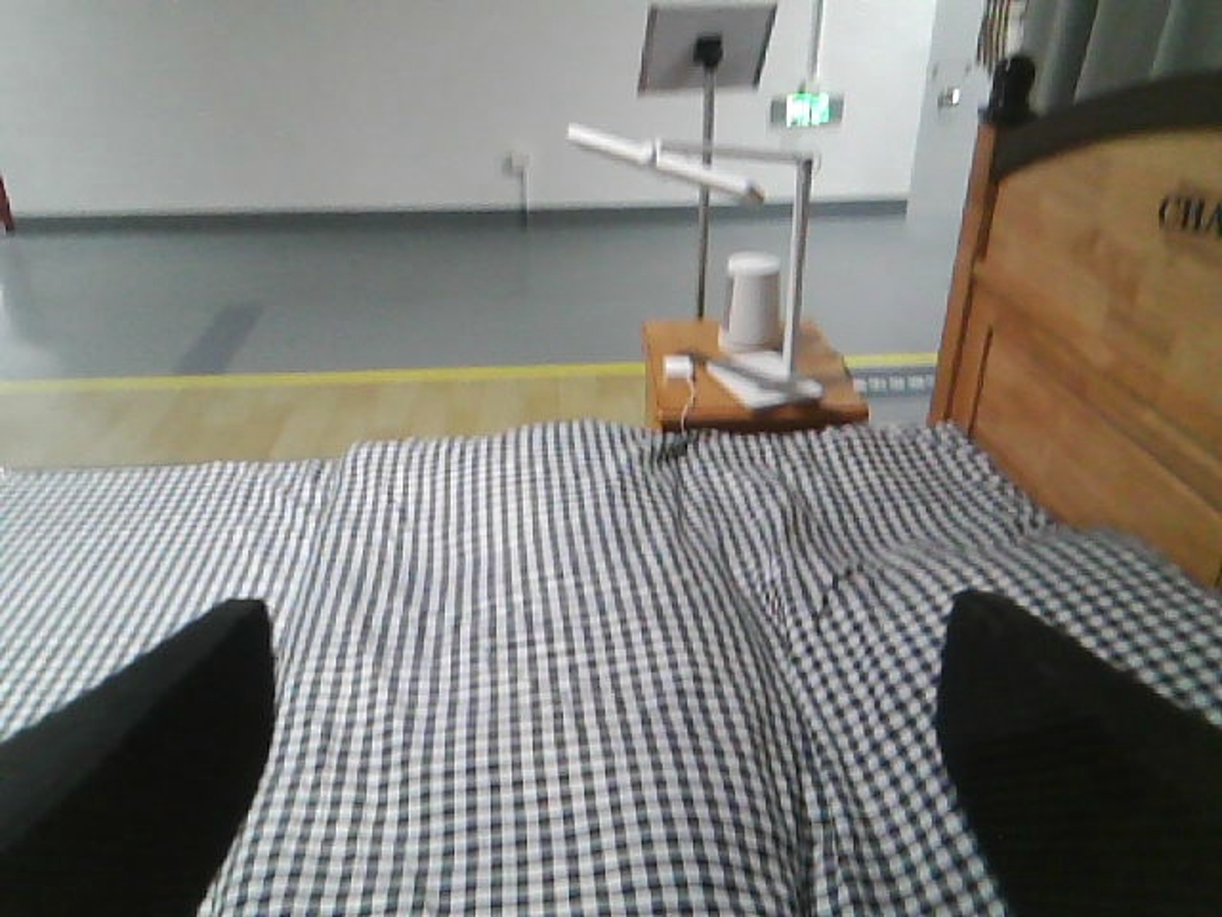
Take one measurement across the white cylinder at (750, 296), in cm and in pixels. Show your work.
Real span: about 19.8 cm
Endpoints: (750, 253), (750, 350)
Span in the image = 350 - 253 = 97 px
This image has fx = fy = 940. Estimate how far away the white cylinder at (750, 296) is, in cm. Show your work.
Depth = focal length * real span / span in the image = 940 * 19.8 / 97 = 191.9 cm
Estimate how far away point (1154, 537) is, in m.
1.082
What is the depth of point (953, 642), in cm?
11.6
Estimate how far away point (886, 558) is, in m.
1.162
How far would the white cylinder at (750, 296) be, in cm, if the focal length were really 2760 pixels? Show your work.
Depth = focal length * real span / span in the image = 2760 * 19.8 / 97 = 563.4 cm
